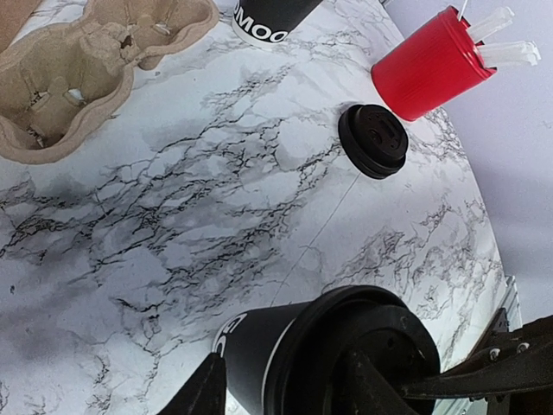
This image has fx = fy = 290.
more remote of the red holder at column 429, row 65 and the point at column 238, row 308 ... red holder at column 429, row 65
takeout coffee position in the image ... column 255, row 350
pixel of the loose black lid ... column 374, row 141
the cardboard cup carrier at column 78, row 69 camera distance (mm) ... 159
